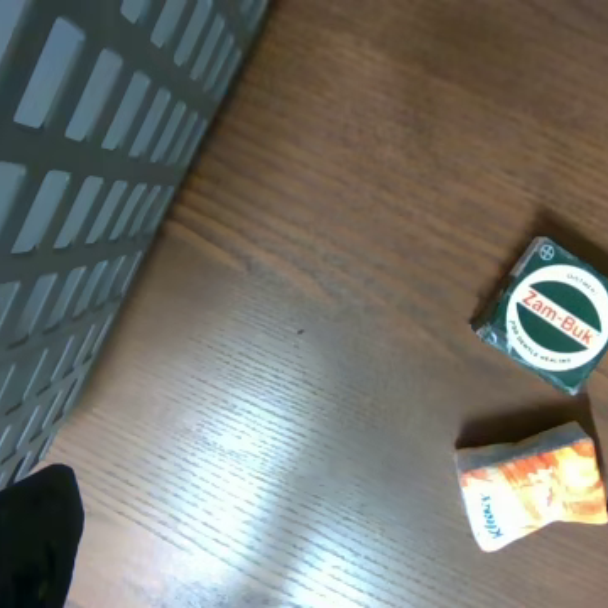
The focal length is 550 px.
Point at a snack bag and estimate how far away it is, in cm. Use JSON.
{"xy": [529, 480], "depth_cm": 28.9}
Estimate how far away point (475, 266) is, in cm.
31.2
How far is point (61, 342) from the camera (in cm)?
24.7
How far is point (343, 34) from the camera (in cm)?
30.4
